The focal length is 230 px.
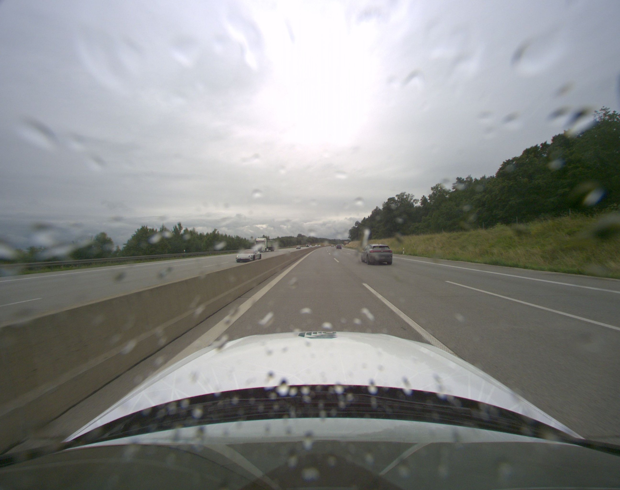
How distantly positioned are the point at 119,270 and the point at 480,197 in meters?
46.2

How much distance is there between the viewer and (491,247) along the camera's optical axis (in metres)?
22.8

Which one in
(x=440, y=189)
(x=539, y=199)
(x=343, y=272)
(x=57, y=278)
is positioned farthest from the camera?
(x=440, y=189)

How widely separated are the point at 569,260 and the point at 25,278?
34.2 meters

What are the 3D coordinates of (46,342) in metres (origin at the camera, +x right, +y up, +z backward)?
(-2.49, -0.91, -2.16)

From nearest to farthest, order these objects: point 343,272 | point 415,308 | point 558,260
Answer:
point 415,308 → point 343,272 → point 558,260

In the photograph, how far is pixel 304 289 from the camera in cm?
786

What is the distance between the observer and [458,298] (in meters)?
6.42

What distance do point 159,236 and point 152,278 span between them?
98.5ft

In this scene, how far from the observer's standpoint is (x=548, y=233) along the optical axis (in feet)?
63.8

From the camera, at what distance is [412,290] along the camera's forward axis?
7550 millimetres

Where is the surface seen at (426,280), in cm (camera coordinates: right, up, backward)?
(473, -151, -974)

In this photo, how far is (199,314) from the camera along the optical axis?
471 centimetres

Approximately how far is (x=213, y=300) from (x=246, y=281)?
102 inches

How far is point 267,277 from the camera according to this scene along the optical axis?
432 inches

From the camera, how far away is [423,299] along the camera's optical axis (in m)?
6.32

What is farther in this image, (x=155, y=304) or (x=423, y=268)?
(x=423, y=268)

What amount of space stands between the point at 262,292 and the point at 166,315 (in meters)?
3.85

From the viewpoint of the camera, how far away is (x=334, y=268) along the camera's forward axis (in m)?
15.2

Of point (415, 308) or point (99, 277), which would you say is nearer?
point (415, 308)

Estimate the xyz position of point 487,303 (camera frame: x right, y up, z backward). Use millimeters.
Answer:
(4367, -1495, -5864)

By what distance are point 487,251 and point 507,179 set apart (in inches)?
620
